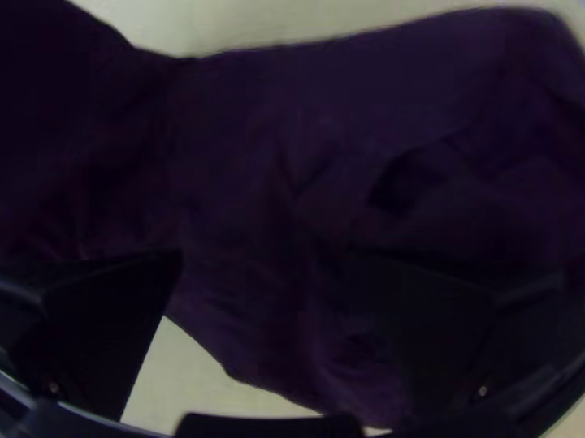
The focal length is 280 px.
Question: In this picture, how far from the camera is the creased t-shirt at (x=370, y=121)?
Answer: 126 millimeters

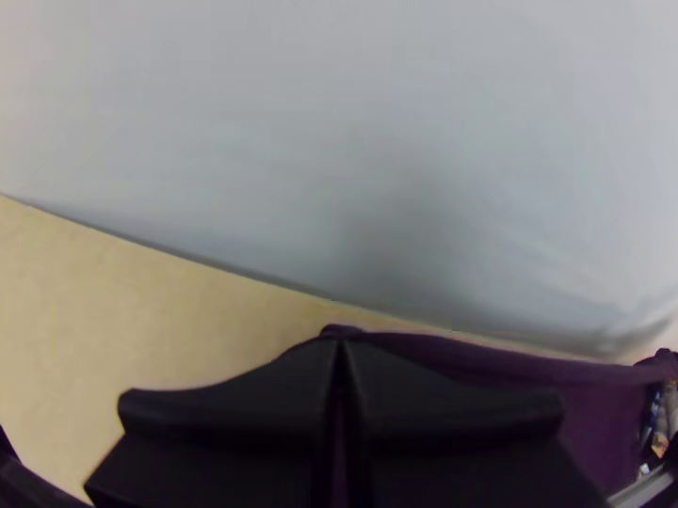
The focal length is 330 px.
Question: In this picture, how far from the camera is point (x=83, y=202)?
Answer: 189 millimeters

